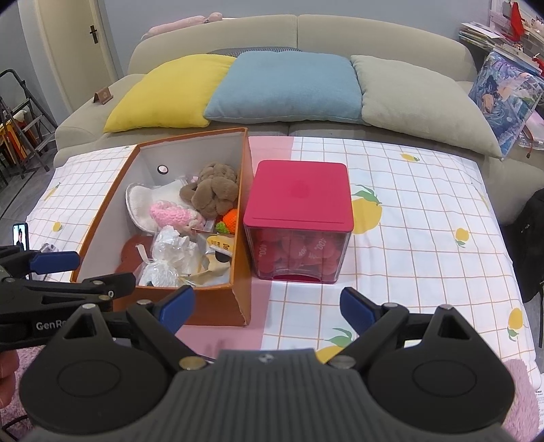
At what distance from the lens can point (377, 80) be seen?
0.579 m

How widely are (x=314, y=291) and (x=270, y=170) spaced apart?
0.174 metres

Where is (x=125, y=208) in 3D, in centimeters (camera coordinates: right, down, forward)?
(-23.9, -3.4, 38.1)

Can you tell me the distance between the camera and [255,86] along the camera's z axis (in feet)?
1.983

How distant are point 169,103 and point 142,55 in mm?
903

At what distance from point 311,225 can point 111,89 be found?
4.234ft

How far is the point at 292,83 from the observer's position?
596mm

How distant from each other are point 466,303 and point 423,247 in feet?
0.399

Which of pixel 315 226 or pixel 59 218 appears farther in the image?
pixel 59 218

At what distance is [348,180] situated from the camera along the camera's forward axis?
11.99 inches

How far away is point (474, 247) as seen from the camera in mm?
349

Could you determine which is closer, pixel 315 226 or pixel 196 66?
pixel 315 226

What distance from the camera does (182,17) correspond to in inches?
41.89

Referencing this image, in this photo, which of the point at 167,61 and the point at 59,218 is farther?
the point at 167,61

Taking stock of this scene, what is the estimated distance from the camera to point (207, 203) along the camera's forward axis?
366 mm

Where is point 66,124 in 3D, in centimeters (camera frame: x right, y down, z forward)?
(-87.8, -45.5, 78.0)

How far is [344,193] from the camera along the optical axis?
0.289 meters

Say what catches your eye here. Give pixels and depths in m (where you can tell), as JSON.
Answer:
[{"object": "red lid", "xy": [299, 197], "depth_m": 0.291}, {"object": "brown plush toy", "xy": [213, 190], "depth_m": 0.370}, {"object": "orange knitted fruit", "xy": [230, 217]}]
